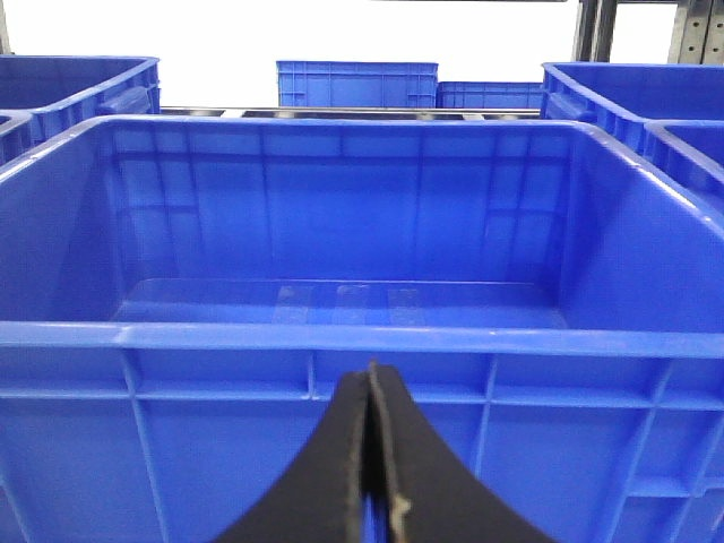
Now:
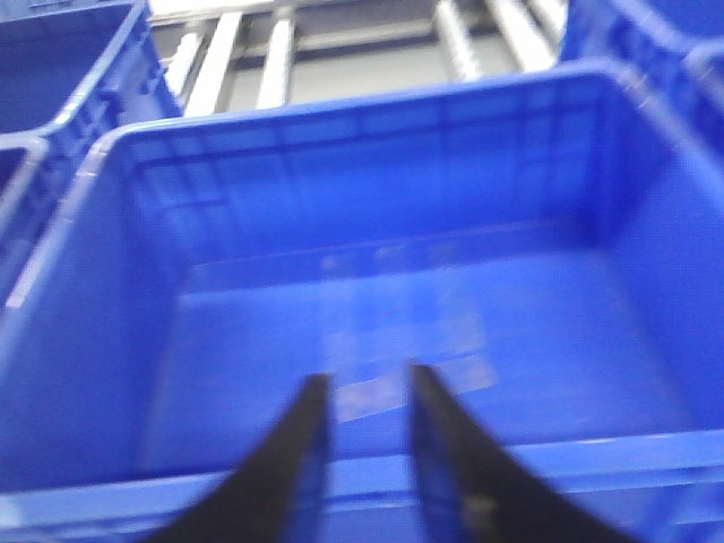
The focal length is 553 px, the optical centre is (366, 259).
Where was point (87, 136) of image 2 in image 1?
hidden
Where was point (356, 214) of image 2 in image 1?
[324, 243]
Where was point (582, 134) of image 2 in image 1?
[548, 189]
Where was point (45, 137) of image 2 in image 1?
[32, 113]
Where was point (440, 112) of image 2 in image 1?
[418, 145]
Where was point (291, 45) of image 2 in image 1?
hidden
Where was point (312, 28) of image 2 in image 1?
hidden
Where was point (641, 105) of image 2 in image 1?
[606, 142]
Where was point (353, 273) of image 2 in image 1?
[312, 301]
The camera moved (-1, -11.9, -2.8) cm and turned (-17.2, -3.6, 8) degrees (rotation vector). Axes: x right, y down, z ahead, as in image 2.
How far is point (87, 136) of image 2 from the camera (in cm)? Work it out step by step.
Match in image 1: hidden, so can't triangulate
Depth ~ 52.1 cm
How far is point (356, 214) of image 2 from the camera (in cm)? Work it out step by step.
Match in image 1: (324, 243)
Lens distortion: small
With the camera's turn undone = (324, 243) rotated by (17.2, 3.6, -8) degrees = (344, 75)
Disparity in y = 75 - 214 = -139 px
Pixels from centre = 75 - 259 = -184 px
Depth = (focal length * move down - pixels from centre * move ahead) / disparity = (553 * (-11.9) - (-184) * (-2.8)) / (-139) = (-6580.7 - 515.2) / (-139) = -7095.9 / (-139) = 51.0 cm
